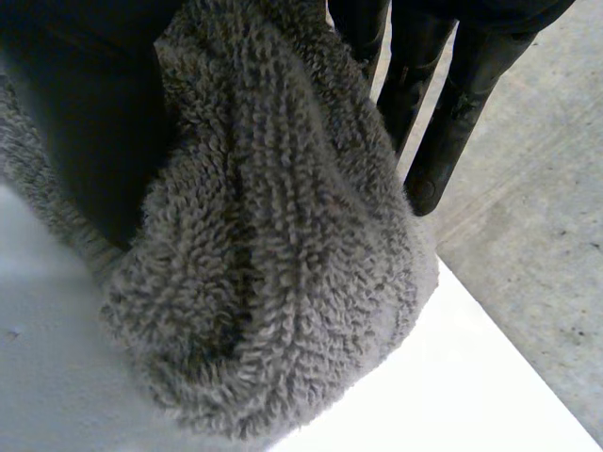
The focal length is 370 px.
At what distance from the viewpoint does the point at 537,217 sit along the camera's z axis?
0.53 meters

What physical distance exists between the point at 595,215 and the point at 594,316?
0.14 meters

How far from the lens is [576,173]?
510 millimetres

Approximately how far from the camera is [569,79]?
52.7cm

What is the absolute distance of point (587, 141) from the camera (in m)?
0.51

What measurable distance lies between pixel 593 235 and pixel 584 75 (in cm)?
22.6

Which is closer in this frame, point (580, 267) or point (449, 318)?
point (449, 318)

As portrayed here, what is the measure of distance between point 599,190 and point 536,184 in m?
0.07

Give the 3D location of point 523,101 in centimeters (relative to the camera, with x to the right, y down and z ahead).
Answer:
(34.0, -18.4, 55.6)

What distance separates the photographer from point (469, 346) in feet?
1.11

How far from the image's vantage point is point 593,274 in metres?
0.49

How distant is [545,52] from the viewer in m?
0.55

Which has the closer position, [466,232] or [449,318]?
[449,318]

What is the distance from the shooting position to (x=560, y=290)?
19.86 inches

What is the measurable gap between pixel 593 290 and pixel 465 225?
0.590 feet

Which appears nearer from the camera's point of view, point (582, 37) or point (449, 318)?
point (449, 318)

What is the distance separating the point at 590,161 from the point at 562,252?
13.0cm

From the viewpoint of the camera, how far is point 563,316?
49.8 centimetres

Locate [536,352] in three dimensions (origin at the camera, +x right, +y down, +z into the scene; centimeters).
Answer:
(33.1, 18.0, 51.0)

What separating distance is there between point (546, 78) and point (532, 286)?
0.31 meters

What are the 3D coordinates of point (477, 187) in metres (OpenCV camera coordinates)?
(0.280, -0.055, 0.578)
